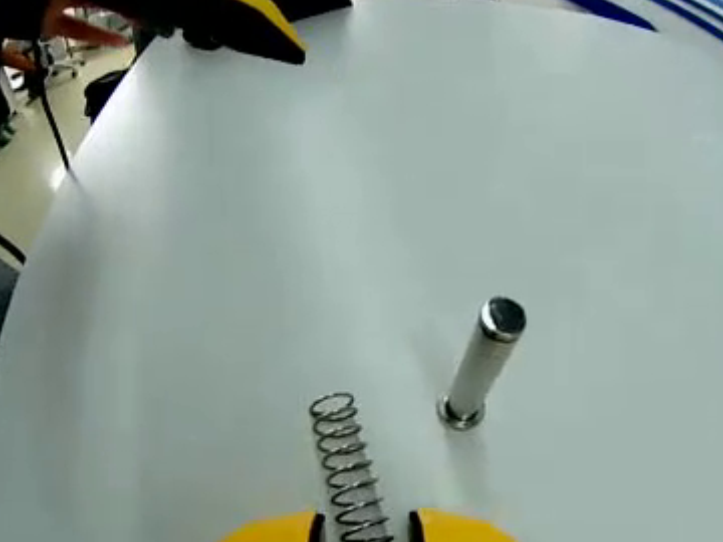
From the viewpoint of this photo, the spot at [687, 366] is 14.5 centimeters away.
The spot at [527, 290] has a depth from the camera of 17.4 centimeters.
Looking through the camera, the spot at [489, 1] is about 57.1 centimeters away.
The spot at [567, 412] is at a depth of 13.6 centimeters.
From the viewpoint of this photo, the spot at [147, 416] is 13.7 centimeters away.
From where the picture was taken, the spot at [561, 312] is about 16.6 centimeters away.
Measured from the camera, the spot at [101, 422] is 13.5 centimeters away.
